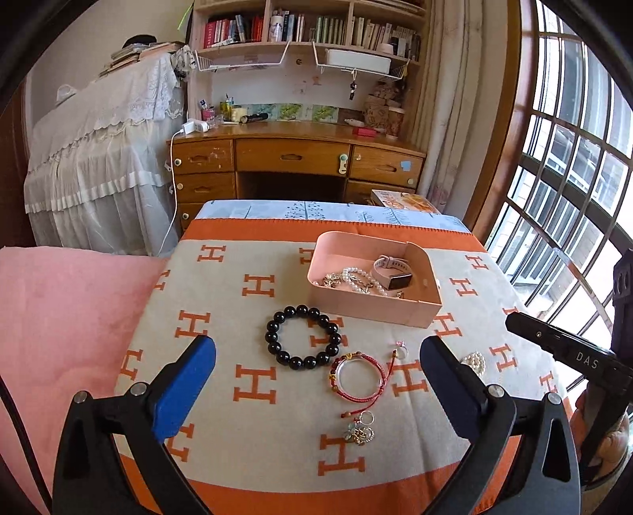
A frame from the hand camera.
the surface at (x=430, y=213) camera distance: 23.0 inches
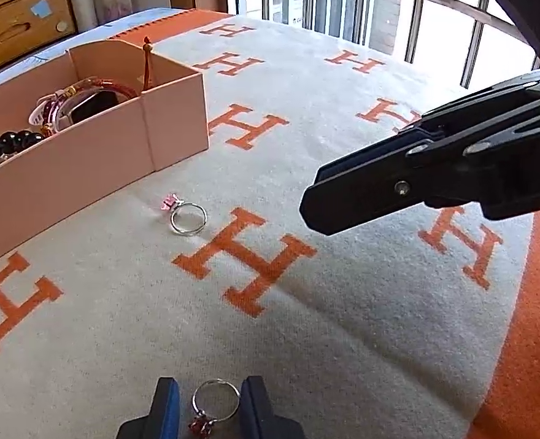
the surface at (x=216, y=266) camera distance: 6.3 inches
